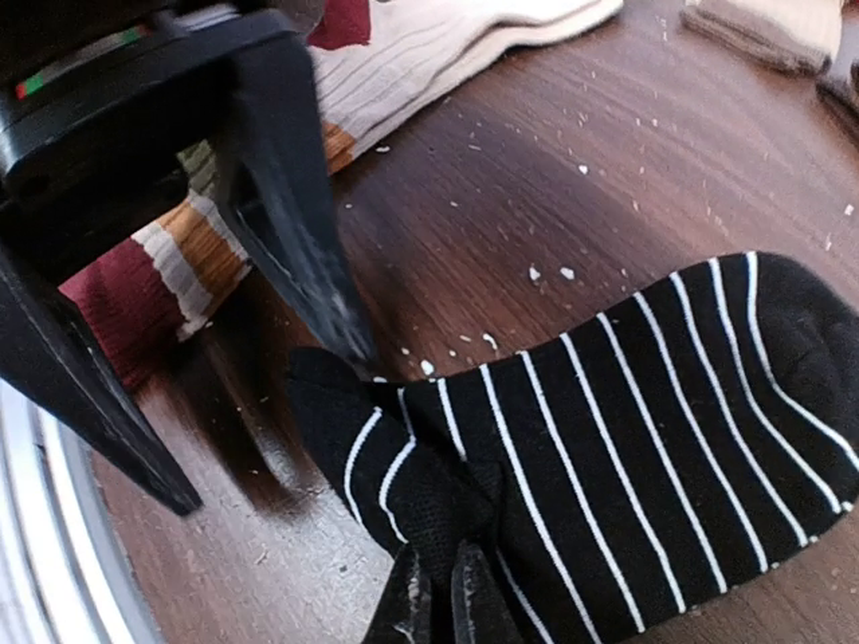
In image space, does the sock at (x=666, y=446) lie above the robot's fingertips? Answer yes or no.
Yes
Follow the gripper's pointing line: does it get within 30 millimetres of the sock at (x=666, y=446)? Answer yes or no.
No
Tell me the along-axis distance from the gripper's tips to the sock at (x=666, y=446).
1.6 centimetres
